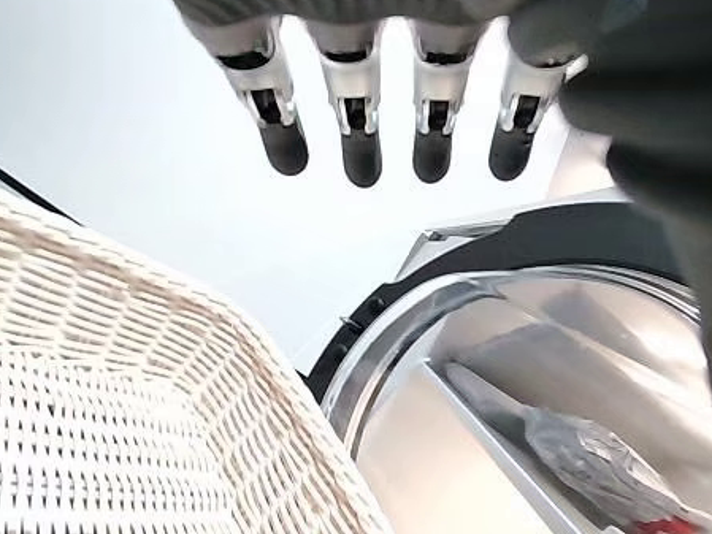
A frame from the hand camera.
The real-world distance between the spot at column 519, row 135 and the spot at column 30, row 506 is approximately 222mm.
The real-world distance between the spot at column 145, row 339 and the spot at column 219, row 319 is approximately 43mm.
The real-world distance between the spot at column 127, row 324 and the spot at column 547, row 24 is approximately 272mm.
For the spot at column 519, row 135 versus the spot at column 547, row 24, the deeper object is the spot at column 519, row 135.
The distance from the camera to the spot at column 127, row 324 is 279mm.
